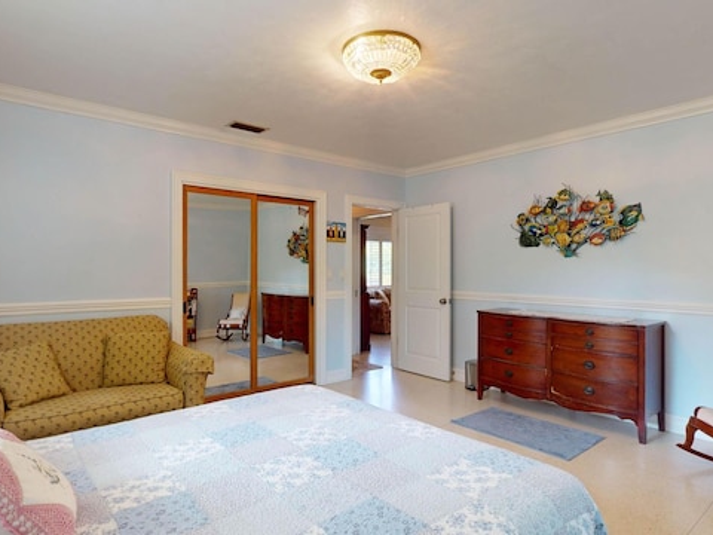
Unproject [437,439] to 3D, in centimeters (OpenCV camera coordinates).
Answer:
(32, 68, 178)

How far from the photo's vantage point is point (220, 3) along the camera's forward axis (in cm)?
214

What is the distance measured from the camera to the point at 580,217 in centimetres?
415

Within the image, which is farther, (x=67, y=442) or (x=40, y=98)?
(x=40, y=98)

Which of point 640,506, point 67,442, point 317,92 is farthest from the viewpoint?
point 317,92

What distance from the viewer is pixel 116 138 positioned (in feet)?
11.7

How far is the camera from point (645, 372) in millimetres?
3339

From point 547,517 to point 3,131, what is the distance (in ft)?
12.9

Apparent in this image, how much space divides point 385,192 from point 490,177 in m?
1.27

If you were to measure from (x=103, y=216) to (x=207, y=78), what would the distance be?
1.44 metres

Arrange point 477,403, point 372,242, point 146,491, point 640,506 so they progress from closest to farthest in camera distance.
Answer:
point 146,491
point 640,506
point 477,403
point 372,242

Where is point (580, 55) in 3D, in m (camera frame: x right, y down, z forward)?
(1.33, -1.26, 2.69)

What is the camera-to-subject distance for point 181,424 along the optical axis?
1.94m

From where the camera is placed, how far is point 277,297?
183 inches

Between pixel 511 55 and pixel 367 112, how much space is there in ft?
4.09

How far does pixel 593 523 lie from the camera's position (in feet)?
4.72

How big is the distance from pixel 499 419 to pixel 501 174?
2.46 m

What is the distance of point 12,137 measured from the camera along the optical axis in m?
3.15

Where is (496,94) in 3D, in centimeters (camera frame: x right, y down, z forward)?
(101, -125, 326)

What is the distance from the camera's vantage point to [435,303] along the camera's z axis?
17.0 feet

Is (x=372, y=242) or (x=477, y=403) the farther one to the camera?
(x=372, y=242)

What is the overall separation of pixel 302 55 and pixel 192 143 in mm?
1757

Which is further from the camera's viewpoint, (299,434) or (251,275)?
(251,275)
